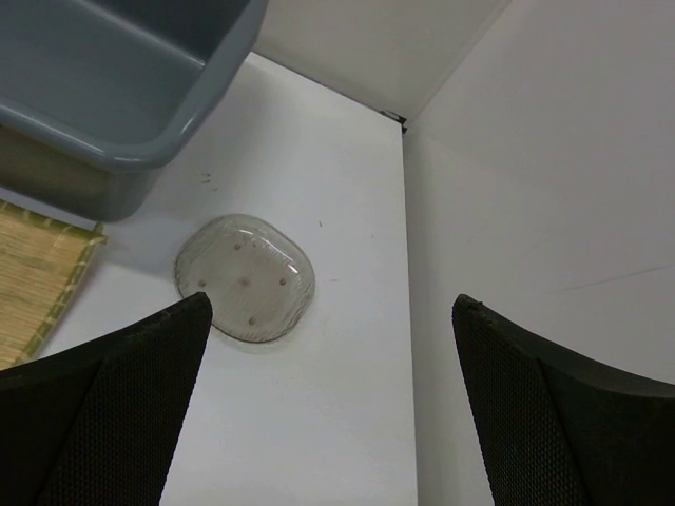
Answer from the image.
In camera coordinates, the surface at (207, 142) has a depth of 0.53 meters.
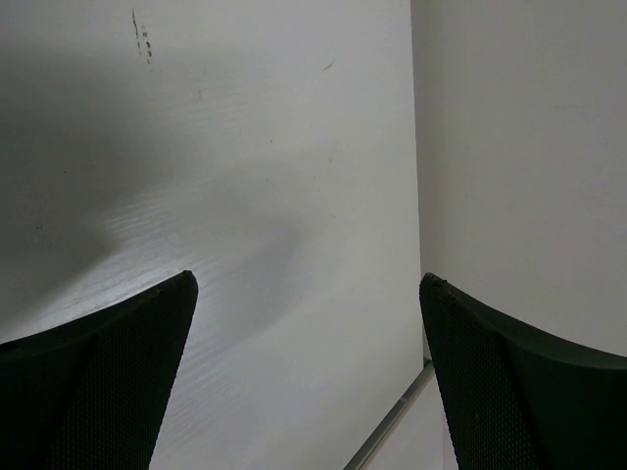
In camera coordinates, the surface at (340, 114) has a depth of 0.26 meters.
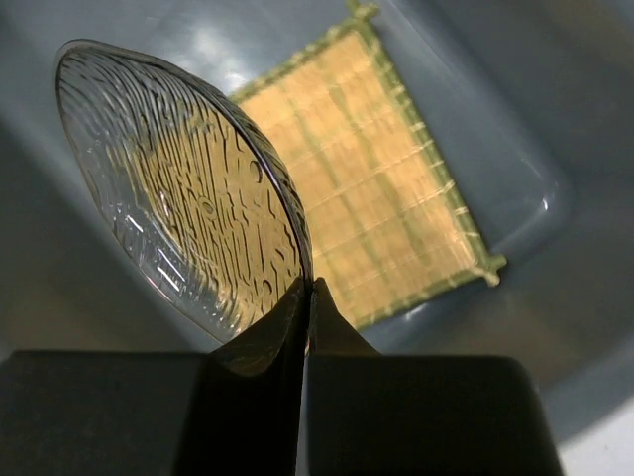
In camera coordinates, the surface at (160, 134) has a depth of 0.16 meters.
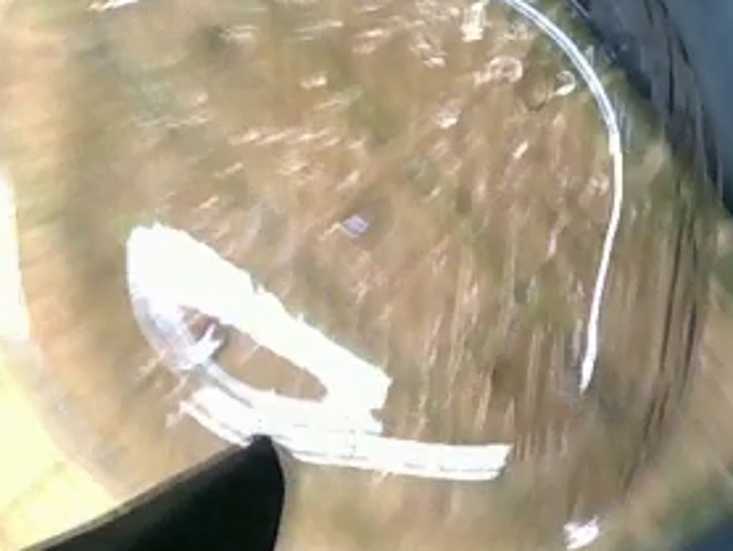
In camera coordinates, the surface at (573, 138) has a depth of 0.20 meters.
